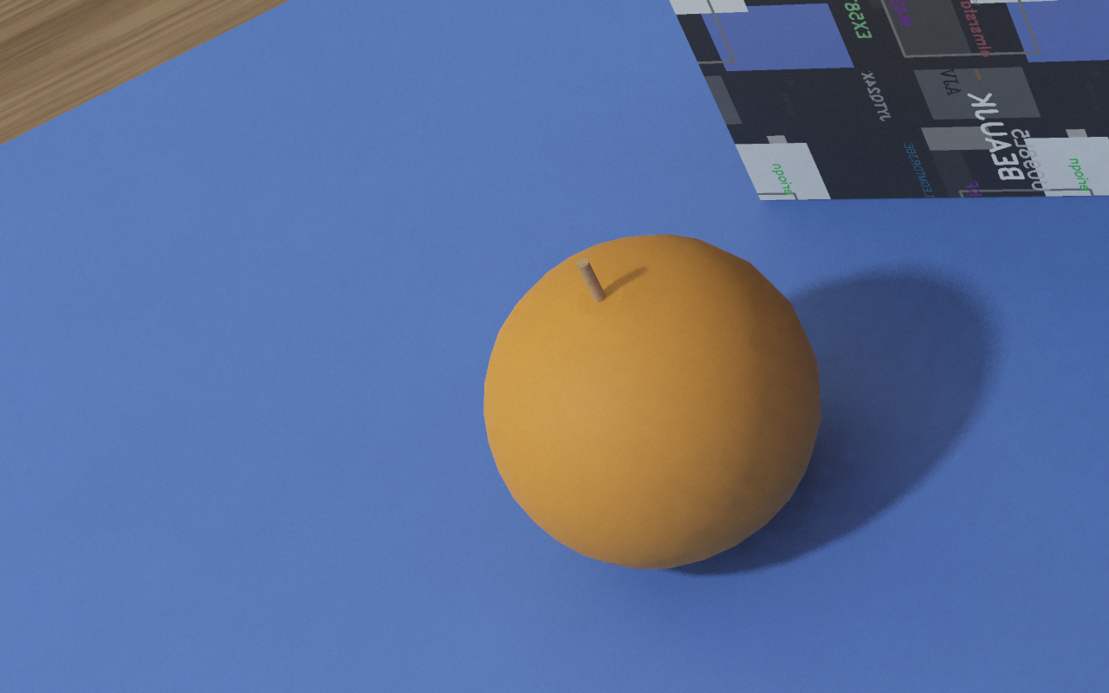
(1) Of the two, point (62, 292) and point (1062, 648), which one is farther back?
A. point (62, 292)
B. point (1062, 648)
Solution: A. point (62, 292)
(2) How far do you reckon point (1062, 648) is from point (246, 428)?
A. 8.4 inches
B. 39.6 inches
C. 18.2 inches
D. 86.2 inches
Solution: A. 8.4 inches
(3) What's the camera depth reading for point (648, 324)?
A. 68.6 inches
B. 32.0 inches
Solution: B. 32.0 inches
